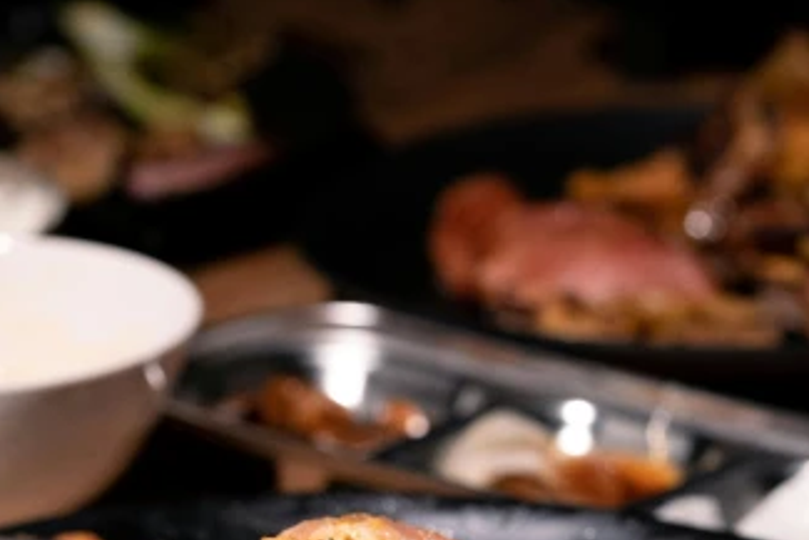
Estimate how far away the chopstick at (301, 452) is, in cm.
104.9
